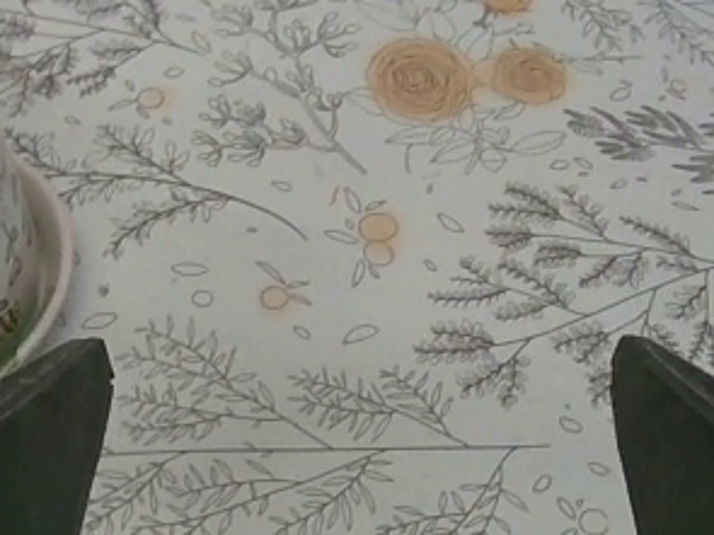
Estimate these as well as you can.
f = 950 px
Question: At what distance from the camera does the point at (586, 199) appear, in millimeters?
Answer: about 325mm

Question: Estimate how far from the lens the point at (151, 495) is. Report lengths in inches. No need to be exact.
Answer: about 11in

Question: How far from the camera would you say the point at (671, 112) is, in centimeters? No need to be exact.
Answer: about 35cm

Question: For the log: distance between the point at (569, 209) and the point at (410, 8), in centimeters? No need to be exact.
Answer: about 10cm

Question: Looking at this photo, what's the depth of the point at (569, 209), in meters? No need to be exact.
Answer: about 0.32m

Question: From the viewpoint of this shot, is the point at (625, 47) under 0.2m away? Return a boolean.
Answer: false

